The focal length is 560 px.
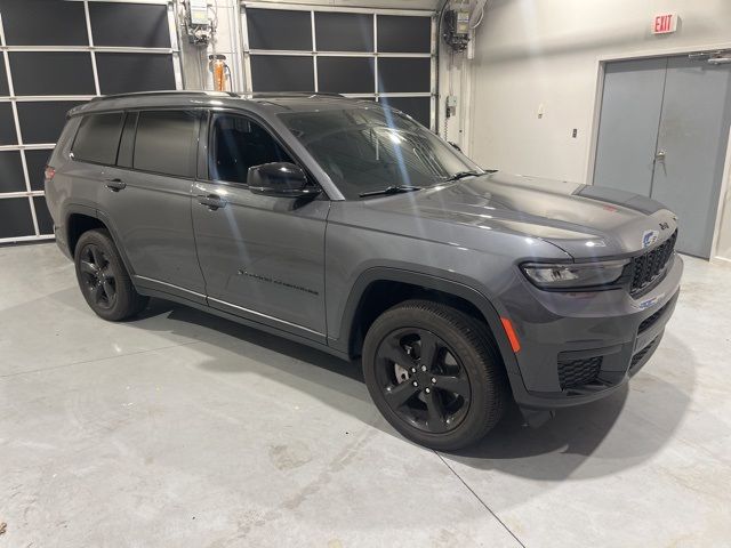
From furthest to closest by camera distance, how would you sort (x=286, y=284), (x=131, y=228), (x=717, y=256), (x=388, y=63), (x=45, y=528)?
(x=388, y=63), (x=717, y=256), (x=131, y=228), (x=286, y=284), (x=45, y=528)

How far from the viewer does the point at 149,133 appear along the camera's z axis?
4.04 metres

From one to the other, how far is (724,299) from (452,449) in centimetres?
363

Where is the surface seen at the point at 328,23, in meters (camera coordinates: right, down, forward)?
(-0.57, -3.83, 8.62)

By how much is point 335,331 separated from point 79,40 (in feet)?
21.9

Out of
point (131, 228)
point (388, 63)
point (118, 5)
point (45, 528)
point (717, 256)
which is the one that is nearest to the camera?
point (45, 528)

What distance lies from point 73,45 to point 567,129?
694 centimetres

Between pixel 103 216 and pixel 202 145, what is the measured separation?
1184 millimetres

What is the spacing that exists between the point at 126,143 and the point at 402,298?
8.42 ft

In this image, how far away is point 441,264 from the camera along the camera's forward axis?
2.55 meters

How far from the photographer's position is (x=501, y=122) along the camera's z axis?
9500mm

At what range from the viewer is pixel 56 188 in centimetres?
471

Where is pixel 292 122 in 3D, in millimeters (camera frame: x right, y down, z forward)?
(-429, -895, 3332)

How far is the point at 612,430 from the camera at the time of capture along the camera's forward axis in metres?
3.02

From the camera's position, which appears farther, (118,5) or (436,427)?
(118,5)

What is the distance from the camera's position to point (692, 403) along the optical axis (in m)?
3.30

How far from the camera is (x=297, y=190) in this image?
3037mm

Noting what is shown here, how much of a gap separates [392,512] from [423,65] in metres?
8.36

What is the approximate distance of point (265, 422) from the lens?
316 centimetres

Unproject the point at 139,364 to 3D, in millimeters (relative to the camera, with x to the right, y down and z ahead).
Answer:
(-1568, 631, 3916)

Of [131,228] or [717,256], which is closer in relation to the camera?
[131,228]

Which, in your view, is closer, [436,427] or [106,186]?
[436,427]

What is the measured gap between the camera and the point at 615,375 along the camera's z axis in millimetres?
2500
